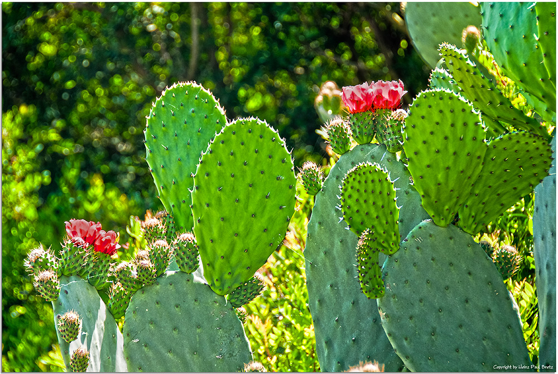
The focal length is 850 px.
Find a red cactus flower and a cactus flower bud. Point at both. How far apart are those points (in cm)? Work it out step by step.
Red cactus flower: pixel (83, 230), depth ≈ 142.2 cm
Cactus flower bud: pixel (186, 252), depth ≈ 134.9 cm
Offset across the image ≈ 18.3 cm
Depth offset = 142.2 - 134.9 = 7.3 cm
Distance = √(offset across the image² + depth offset²) = √(18.3² + 7.3²) = 19.7 cm
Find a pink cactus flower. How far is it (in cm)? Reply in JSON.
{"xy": [387, 94], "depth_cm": 147.0}
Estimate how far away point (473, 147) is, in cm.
130.6
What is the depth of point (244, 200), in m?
1.351
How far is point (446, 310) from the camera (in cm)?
134.1
